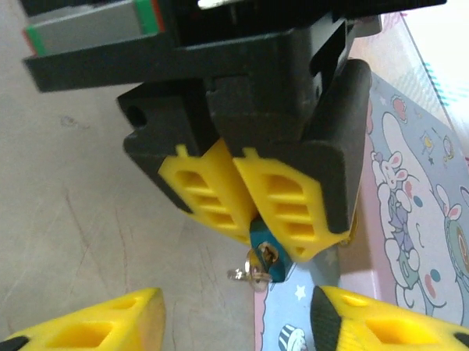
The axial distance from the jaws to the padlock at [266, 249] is 0.8 in.
